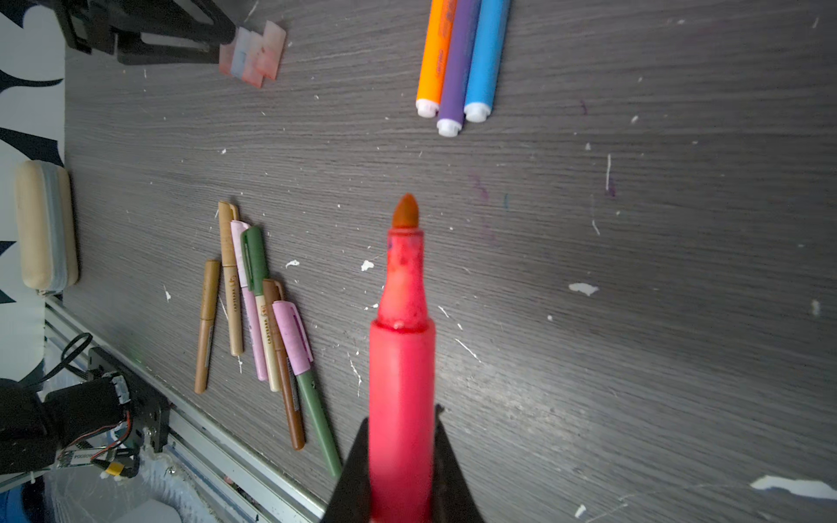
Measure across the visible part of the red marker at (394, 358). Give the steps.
Actual span ~ 1.3 cm
Opposite edges: (369, 358), (434, 358)
Apparent span = 434 - 369 = 65 px
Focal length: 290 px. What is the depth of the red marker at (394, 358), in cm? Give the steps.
Distance = focal length * actual span / apparent span = 290 * 1.3 / 65 = 5.8 cm
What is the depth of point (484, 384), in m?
0.181
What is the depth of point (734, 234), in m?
0.129
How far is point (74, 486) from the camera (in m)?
0.486
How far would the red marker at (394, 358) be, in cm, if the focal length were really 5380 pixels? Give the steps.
Distance = focal length * actual span / apparent span = 5380 * 1.3 / 65 = 107.6 cm
